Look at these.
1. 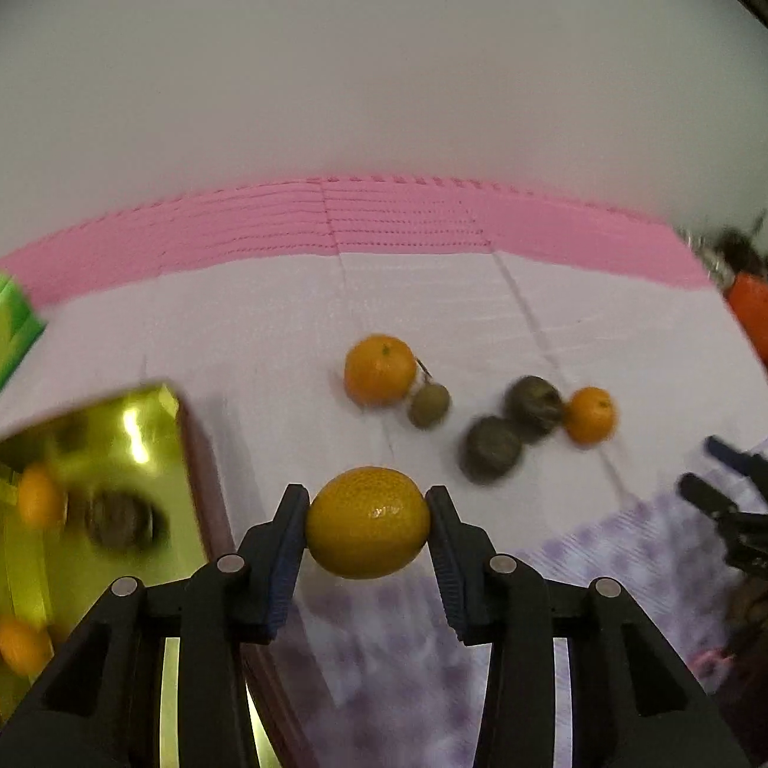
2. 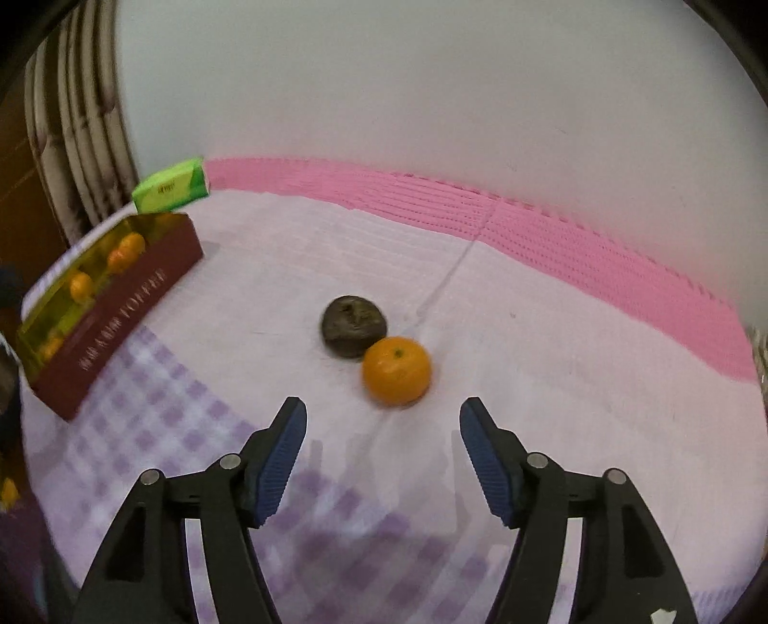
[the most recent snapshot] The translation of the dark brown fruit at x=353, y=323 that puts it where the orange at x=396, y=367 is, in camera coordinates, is 2.5 cm to the right, 2.3 cm down and 2.7 cm back.
